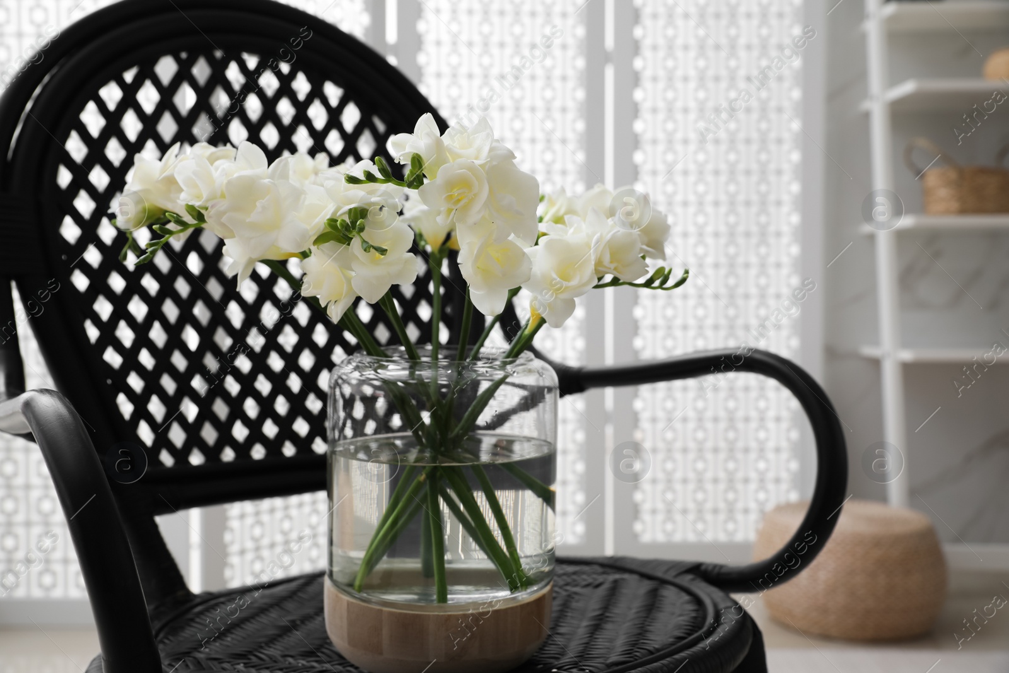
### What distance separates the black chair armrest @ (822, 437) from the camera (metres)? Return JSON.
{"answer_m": 1.173}

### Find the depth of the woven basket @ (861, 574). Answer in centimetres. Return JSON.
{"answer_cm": 246.0}

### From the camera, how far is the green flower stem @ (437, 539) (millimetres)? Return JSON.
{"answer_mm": 958}

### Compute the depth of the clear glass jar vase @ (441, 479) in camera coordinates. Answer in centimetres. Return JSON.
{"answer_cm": 96.2}

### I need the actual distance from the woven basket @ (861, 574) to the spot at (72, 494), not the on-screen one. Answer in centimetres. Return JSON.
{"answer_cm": 193.8}

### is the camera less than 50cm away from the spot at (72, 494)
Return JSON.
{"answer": false}

